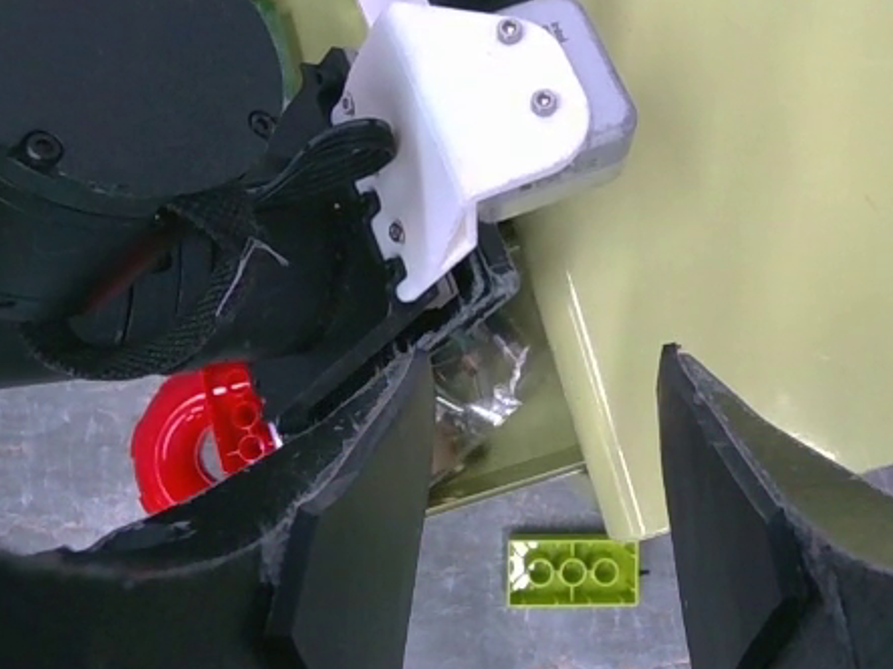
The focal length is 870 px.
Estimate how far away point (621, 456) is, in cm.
27.7
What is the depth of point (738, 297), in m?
0.277
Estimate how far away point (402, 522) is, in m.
0.113
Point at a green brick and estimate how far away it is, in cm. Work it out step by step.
Pixel: (567, 571)
Edges: (508, 572), (638, 572)
Apparent span = 638 - 508 = 130 px
Physical span ≈ 6.4 cm
Distance from the camera = focal length · physical span / apparent span = 870 · 6.4 / 130 = 42.8 cm
